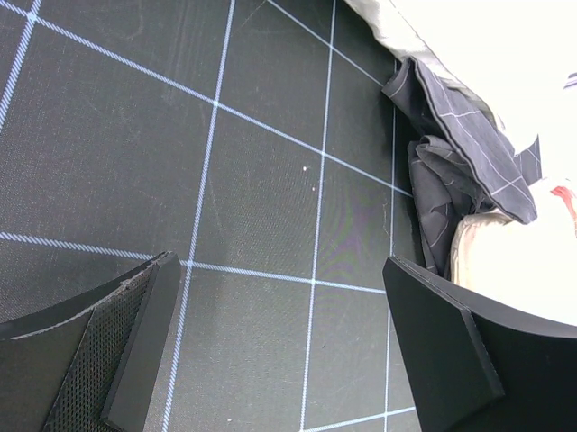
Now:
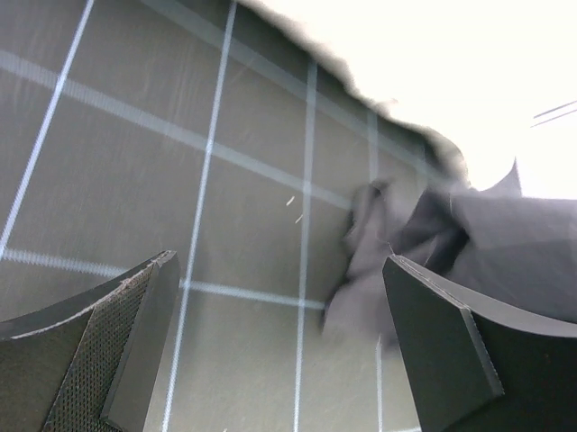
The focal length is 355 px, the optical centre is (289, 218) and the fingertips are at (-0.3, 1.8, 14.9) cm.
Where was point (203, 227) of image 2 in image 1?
[208, 200]
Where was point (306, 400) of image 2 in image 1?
[315, 382]
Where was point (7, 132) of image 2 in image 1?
out of view
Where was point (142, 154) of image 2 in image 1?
[137, 113]
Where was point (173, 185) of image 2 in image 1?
[174, 151]
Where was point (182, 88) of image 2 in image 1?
[184, 30]
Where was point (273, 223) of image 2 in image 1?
[286, 192]
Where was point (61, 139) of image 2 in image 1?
[37, 92]
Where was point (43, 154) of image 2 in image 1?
[15, 107]
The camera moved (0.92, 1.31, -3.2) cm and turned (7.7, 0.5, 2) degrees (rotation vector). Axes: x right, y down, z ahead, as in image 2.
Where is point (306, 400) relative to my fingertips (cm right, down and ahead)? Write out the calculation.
Match in image 1: (315, 382)
Lens distortion: small
Corrected for the turn = (315, 382) rotated by (-7.7, -0.5, -2) degrees = (321, 443)
Parallax in y = 443 - 400 = 43 px
Pixels from centre = 443 - 218 = 225 px
Depth = (focal length * move down - pixels from centre * move ahead) / parallax = (355 * 1.31 - 225 * (-3.2)) / 43 = (465.05 - (-720)) / 43 = 1185.05 / 43 = 27.6 cm
Right of the camera: about 1.4 cm
Down from the camera: about 14.3 cm
Offset = (right, down, depth) - fingertips = (1.4, 14.3, 27.6) - (-0.3, 1.8, 14.9) = (1.7, 12.5, 12.7) cm
Is that point where the fingertips would close? no
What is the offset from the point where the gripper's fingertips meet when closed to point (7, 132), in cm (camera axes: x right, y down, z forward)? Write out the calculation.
Match in image 1: out of view, so can't triangulate
Depth by eye: about 19.6 cm
Right of the camera: about -15.8 cm
Down from the camera: about -4.8 cm
Offset = (right, down, depth) - fingertips = (-15.8, -4.8, 19.6) - (-0.3, 1.8, 14.9) = (-15.5, -6.6, 4.7) cm
Is that point where the fingertips would close? no
